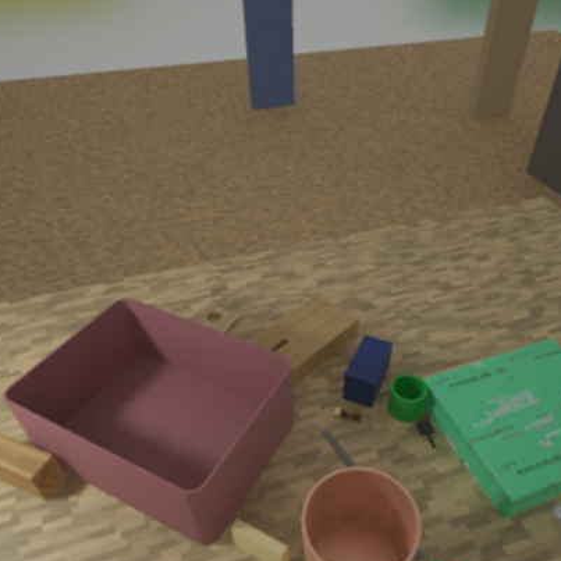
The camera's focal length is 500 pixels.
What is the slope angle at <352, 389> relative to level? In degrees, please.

90

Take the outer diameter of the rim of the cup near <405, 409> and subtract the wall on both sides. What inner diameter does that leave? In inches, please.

1.9

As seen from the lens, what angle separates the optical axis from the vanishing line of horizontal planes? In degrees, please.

37

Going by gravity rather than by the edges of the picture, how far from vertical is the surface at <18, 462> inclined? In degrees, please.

90

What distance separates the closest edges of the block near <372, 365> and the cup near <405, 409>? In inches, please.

0.8

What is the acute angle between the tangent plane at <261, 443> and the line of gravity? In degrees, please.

0

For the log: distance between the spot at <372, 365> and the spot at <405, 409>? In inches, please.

3.3

